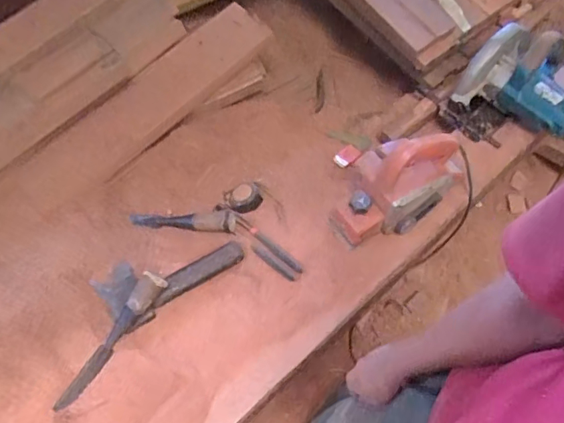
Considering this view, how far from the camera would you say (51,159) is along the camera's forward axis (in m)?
1.00

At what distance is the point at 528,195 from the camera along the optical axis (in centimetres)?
189.6

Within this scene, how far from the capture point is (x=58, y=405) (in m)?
0.78

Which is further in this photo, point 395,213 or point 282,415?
point 282,415

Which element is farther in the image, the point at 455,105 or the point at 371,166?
the point at 455,105

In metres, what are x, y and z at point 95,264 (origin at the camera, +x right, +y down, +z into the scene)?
(-0.327, 0.093, 0.877)

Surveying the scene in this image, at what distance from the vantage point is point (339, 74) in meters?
1.31

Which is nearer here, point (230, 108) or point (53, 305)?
point (53, 305)

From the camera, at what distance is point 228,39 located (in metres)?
1.17

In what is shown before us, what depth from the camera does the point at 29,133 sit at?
38.96 inches

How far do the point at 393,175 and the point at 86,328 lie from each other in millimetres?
573

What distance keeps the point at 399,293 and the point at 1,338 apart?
121.1 centimetres

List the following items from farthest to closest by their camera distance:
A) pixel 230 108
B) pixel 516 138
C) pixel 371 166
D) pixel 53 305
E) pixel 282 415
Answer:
pixel 282 415 > pixel 230 108 > pixel 516 138 > pixel 371 166 > pixel 53 305

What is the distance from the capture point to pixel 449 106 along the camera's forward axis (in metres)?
1.05

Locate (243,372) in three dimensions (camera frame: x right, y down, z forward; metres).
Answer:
(-0.063, 0.264, 0.809)

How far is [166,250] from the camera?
0.93 m

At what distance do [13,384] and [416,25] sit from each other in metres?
1.08

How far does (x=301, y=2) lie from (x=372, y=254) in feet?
2.57

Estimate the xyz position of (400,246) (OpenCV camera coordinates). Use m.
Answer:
(0.222, 0.066, 0.910)

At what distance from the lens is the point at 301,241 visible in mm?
923

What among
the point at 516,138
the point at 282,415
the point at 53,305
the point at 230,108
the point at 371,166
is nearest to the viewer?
the point at 53,305

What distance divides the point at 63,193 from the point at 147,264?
0.23 m

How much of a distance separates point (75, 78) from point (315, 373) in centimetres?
104.8
